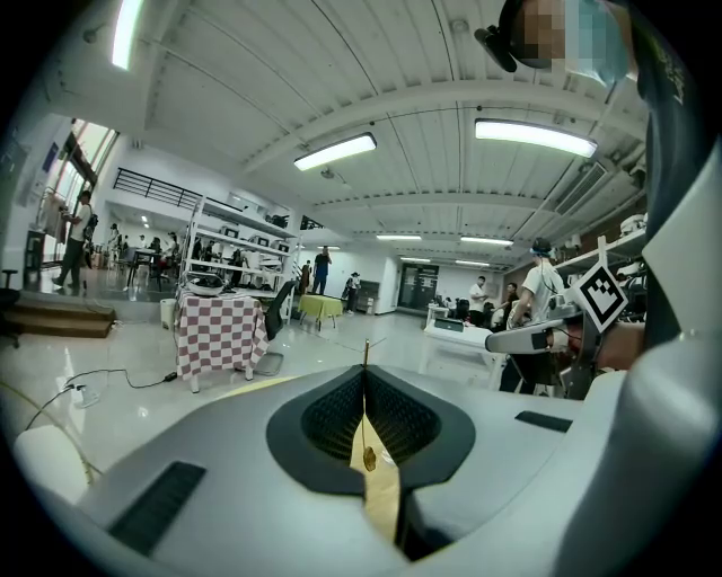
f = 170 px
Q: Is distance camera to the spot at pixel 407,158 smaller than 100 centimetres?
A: no
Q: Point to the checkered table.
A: 217,330
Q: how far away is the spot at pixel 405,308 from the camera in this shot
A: about 545 centimetres
